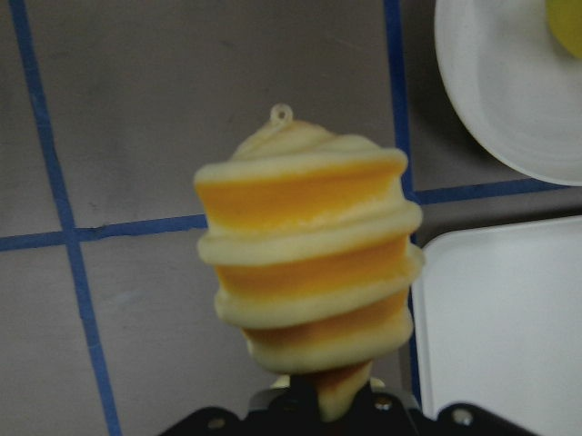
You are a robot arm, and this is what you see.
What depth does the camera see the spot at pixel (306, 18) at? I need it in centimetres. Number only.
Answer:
27.4
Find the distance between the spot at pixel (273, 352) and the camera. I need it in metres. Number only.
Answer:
0.117
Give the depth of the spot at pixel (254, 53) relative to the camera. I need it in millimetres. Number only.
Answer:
277
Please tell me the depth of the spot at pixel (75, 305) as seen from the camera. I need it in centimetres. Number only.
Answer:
30.9
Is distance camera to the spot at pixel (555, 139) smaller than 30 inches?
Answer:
yes
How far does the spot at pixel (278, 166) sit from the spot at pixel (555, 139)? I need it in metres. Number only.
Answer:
0.260
